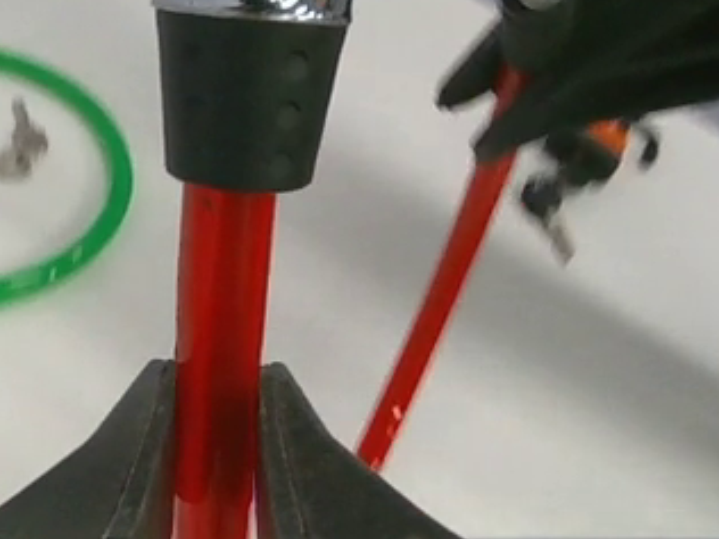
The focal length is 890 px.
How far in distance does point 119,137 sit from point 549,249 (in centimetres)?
26.1

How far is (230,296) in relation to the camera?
0.122 meters

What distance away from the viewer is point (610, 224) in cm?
57.6

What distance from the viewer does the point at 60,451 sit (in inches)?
14.89

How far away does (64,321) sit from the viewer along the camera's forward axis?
416 mm

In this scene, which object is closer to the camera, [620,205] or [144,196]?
[144,196]

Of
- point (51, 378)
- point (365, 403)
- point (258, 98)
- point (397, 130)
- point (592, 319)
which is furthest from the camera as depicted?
point (397, 130)

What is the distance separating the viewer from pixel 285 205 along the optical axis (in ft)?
1.647

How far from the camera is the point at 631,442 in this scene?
1.576ft

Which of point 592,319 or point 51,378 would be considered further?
point 592,319

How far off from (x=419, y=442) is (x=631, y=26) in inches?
10.24

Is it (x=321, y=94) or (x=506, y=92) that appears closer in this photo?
(x=321, y=94)

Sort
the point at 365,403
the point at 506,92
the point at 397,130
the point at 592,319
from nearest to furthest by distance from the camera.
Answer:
the point at 506,92, the point at 365,403, the point at 592,319, the point at 397,130

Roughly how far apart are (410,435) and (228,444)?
12.57 inches

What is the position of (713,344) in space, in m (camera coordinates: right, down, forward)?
(0.202, 0.043, 0.541)

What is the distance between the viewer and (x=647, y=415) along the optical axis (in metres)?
0.494

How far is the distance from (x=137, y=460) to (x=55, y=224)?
37.8 centimetres

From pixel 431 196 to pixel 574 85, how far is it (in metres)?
0.306

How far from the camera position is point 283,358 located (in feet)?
1.451

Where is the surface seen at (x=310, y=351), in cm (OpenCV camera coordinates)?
(-2.5, 4.1, 45.0)

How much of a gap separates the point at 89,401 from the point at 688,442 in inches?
12.30

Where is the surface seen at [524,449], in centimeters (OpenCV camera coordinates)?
(8.1, 9.0, 45.7)

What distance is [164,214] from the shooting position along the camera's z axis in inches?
18.62
